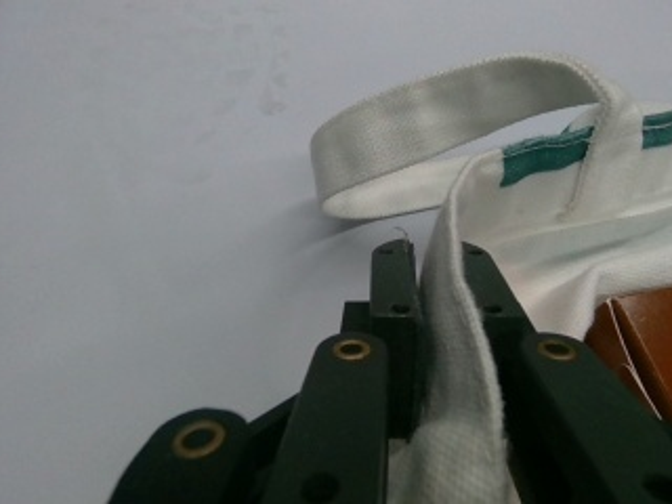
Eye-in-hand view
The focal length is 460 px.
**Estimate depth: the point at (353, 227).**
7.4 inches

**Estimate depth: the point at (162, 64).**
9.6 inches

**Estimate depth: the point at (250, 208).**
7.5 inches

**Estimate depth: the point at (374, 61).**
10.0 inches

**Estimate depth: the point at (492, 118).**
4.5 inches

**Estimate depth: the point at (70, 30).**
10.1 inches

